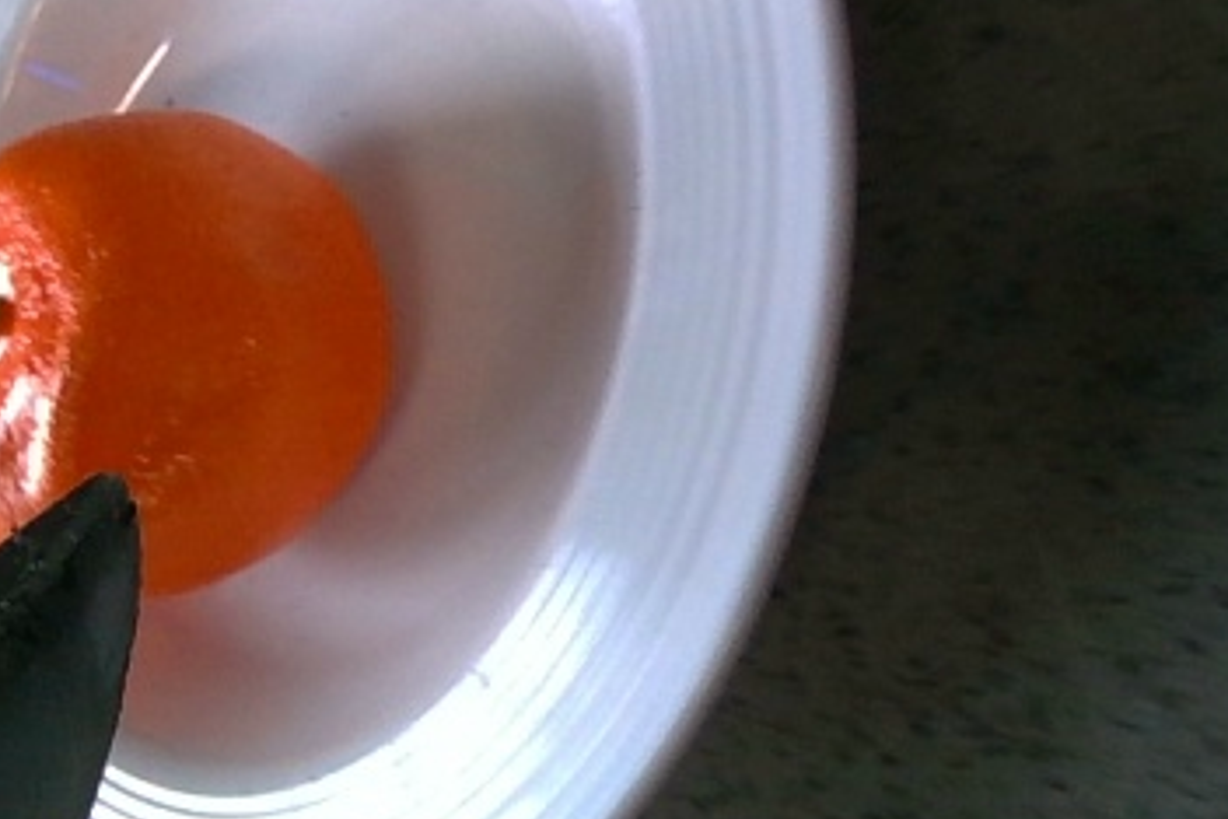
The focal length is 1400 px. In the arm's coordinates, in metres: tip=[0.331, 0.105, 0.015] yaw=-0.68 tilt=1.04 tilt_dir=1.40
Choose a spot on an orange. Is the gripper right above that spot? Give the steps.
Orange: at (148, 299)
Spot straight below the gripper: (1096, 584)
Error right in the image ≈ -0.101 m
Error up in the image ≈ 0.036 m
Image right, in the arm's axes = (cos(yaw), sin(yaw)) = (cos(-0.68), sin(-0.68)) = (0.778, -0.629)
Image up, in the arm's axes = (-sin(yaw), cos(yaw)) = (0.629, 0.778)
Move = error right * image right + error up * image up = -0.101 * (0.778, -0.629) + 0.036 * (0.629, 0.778) = (-0.056, 0.092) m
Target = tip + move = (0.331, 0.105) + (-0.056, 0.092) = (0.275, 0.197) m
Length of the move = sqrt((-0.056)^2 + 0.092^2) = 0.108 m
Lined up (within 0.02 m)? 0.108 >= 0.02, so no
